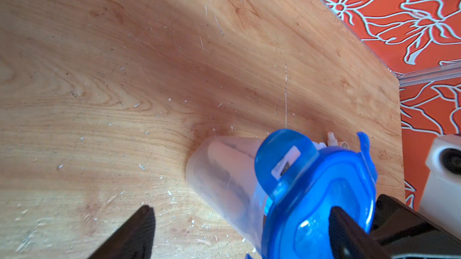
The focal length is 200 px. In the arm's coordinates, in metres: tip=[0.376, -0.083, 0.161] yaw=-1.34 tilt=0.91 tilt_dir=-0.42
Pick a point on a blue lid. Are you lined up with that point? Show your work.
Blue lid: at (319, 208)
Where the gripper would land, going straight down: (162, 180)
Error right in the image ≈ 0.047 m
Error up in the image ≈ -0.003 m
Image right, in the arm's axes = (cos(yaw), sin(yaw)) = (cos(-1.34), sin(-1.34)) = (0.229, -0.973)
Image up, in the arm's axes = (-sin(yaw), cos(yaw)) = (0.973, 0.229)
Move = error right * image right + error up * image up = 0.047 * (0.229, -0.973) + (-0.003) * (0.973, 0.229) = (0.008, -0.046) m
New position = tip + move = (0.376, -0.083) + (0.008, -0.046) = (0.384, -0.129) m
Distance to move = sqrt(0.008^2 + (-0.046)^2) = 0.047 m
Lined up (within 0.02 m)? 0.047 >= 0.02, so no
